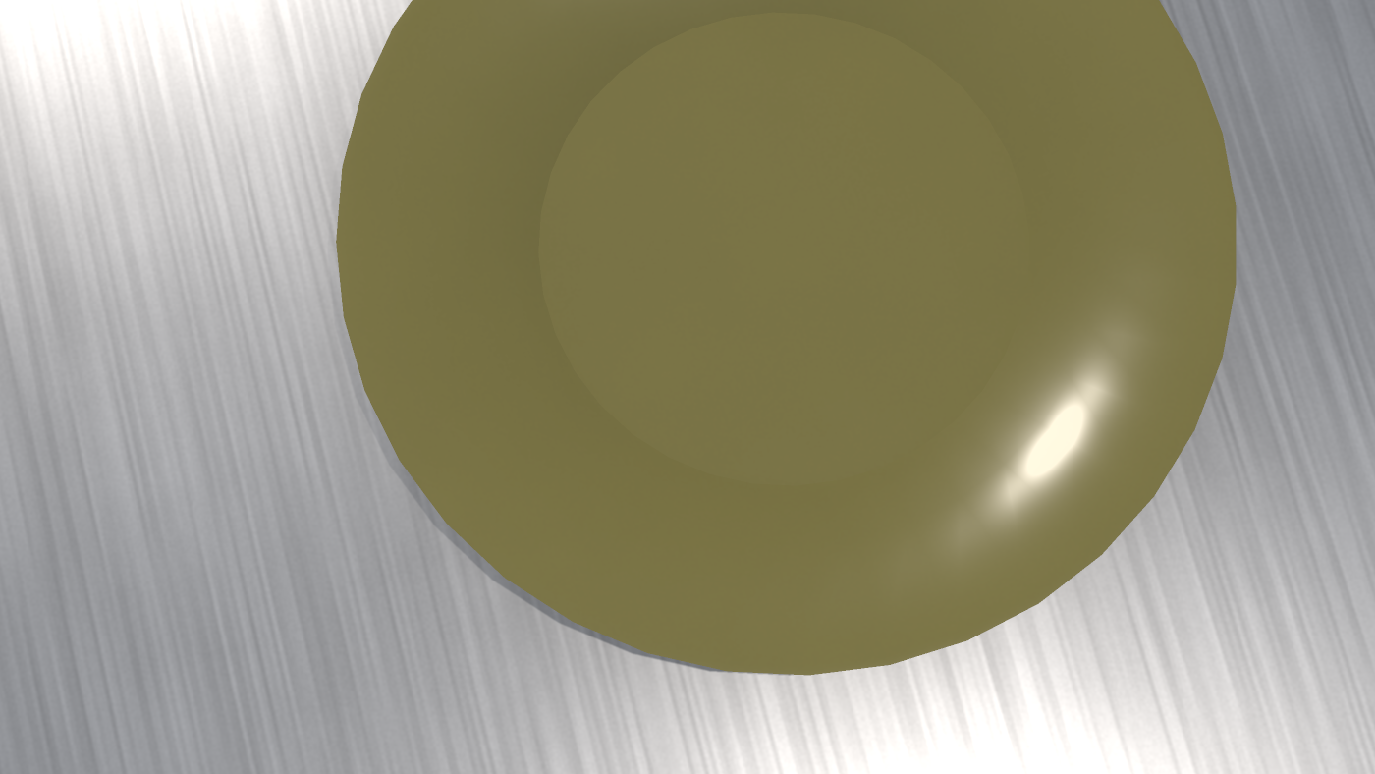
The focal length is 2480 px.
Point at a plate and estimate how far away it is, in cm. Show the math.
Location: (787, 304)
Endpoints: (350, 337), (1225, 337)
Span in the image = 1225 - 350 = 875 px
Physical span ≈ 14.6 cm
Distance = focal length · physical span / span in the image = 2480 · 14.6 / 875 = 41.4 cm
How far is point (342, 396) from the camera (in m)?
0.43
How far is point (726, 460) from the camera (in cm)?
42.3
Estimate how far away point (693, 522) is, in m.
0.41
